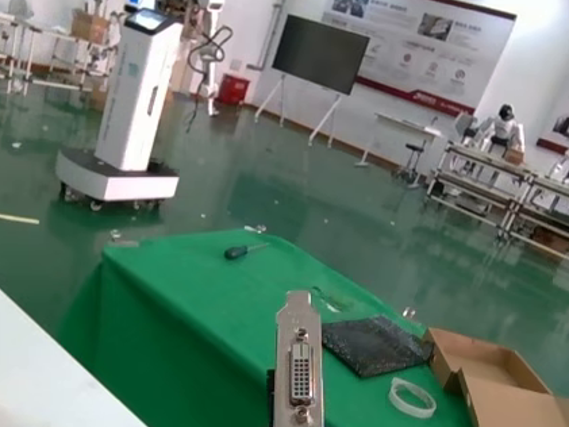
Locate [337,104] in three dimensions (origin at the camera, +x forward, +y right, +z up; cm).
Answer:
(818.3, 79.3, 163.5)

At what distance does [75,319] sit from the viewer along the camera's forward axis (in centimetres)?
124.2

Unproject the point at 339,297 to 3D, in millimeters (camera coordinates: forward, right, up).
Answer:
(1352, 141, -217)

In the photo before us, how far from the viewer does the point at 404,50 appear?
311.52 inches

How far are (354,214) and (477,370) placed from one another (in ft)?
13.59

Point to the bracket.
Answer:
(296, 389)

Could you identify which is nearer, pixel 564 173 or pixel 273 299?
pixel 273 299

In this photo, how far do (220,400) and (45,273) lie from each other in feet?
5.72

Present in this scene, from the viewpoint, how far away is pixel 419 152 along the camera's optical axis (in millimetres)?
7676

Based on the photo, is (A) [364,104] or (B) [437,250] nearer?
(B) [437,250]

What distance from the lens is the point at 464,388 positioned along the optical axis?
3.365 feet

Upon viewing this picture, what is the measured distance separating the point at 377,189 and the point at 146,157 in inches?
155.44

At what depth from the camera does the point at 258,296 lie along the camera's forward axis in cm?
120.6

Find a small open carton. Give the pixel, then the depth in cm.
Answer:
(522, 423), 99.5 cm

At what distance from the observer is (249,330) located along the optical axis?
1051mm

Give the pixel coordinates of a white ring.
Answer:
[412, 395]

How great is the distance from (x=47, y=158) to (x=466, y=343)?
349.0 cm

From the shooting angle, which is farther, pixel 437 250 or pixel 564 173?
pixel 564 173

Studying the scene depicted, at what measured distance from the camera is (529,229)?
659.8 cm

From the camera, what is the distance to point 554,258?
640.9cm
